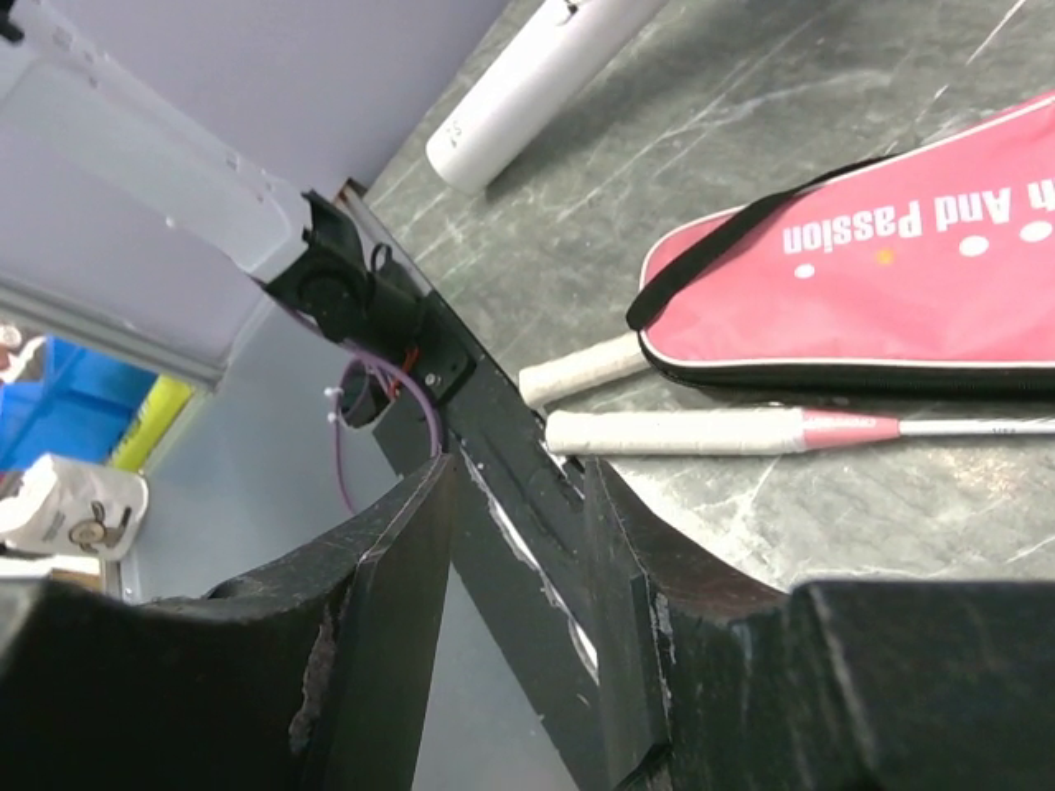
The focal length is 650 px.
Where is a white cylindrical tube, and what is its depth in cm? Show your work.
Location: (562, 48)
Endpoints: (509, 45), (566, 101)
Size in the image = sqrt((566 - 509)^2 + (101 - 45)^2) = 80 px
Real size ≈ 6.0 cm
Depth = focal length * real size / size in the image = 650 * 6.0 / 80 = 48.8 cm
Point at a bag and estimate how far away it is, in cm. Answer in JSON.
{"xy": [899, 272], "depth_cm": 32.2}
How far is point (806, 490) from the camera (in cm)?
34.0
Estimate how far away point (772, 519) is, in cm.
34.6
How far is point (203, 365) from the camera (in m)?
0.805
